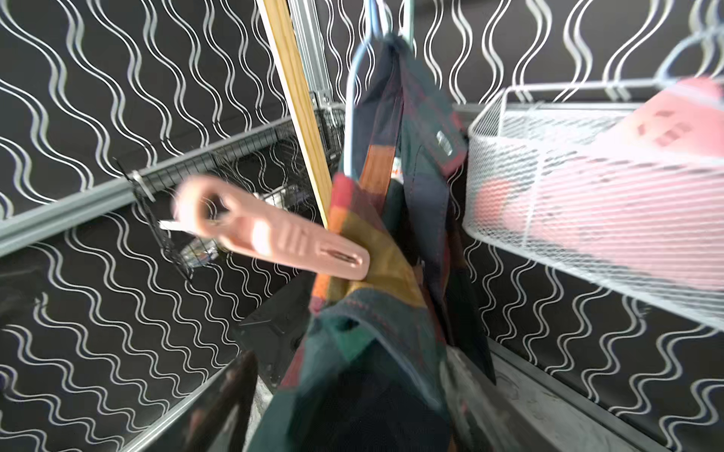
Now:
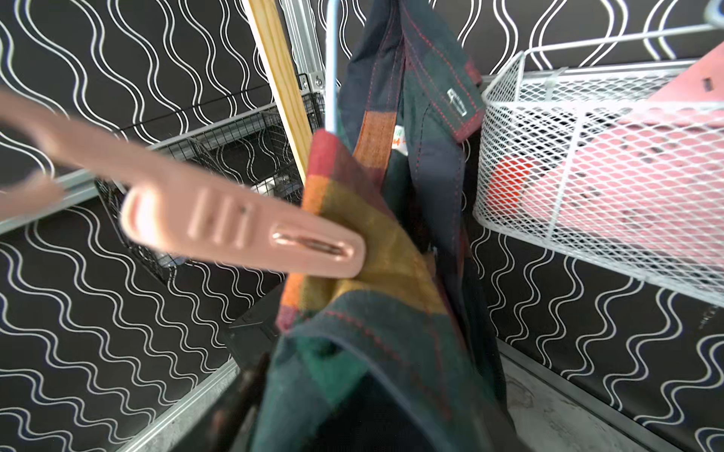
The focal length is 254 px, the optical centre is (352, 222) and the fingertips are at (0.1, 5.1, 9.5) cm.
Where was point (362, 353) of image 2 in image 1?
[370, 325]
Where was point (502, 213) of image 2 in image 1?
[486, 225]
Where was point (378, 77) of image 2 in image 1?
[381, 117]
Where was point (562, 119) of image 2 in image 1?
[531, 153]
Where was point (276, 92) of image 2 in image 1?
[295, 119]
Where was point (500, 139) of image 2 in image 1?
[483, 166]
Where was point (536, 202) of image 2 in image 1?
[512, 218]
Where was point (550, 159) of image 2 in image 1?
[522, 183]
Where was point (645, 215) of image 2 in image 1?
[594, 231]
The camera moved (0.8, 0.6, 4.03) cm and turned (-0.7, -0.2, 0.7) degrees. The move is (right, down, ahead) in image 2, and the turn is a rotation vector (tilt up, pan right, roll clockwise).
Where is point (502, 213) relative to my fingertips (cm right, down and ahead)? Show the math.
In image 1: (486, 225)
Lens distortion: small
Corrected for the turn = (486, 225) rotated by (0.7, 0.2, -0.7) degrees = (487, 220)
Shift in x = 487 - 502 = -15 px
Pixels from centre = 487 - 352 = 135 px
Depth = (focal length * move right - pixels from centre * move ahead) / shift = (254 * 0.8 - 135 * 4.03) / (-15) = (203.2 - 544.05) / (-15) = -340.85 / (-15) = 22.7 cm
Right of the camera = (x - centre x) * depth / focal length = (502 - 352) * 22.7 / 254 = 13.4 cm
Down from the camera = (y - centre y) * depth / focal length = (213 - 222) * 22.7 / 254 = -0.8 cm
Offset = (right, down, depth) - fingertips = (13.4, -0.8, 22.7) - (0.1, 5.1, 9.5) = (13.3, -5.9, 13.2) cm
Would closing now pinch that exact spot? no
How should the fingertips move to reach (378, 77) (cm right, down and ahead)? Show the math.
In image 1: (381, 117)
Lens distortion: small
Corrected for the turn = (381, 117) rotated by (0.7, 0.2, -0.7) degrees = (381, 113)
Shift in y = 113 - 77 = 36 px
Pixels from centre = 113 - 222 = -109 px
Depth = (focal length * move down - pixels from centre * move ahead) / shift = (254 * 0.6 - (-109) * 4.03) / 36 = (152.4 - (-439.27)) / 36 = 591.67 / 36 = 16.4 cm
Right of the camera ≈ 1.7 cm
Down from the camera ≈ -8.8 cm
Offset = (right, down, depth) - fingertips = (1.7, -8.8, 16.4) - (0.1, 5.1, 9.5) = (1.6, -13.9, 6.9) cm
Would closing now pinch that exact spot? no
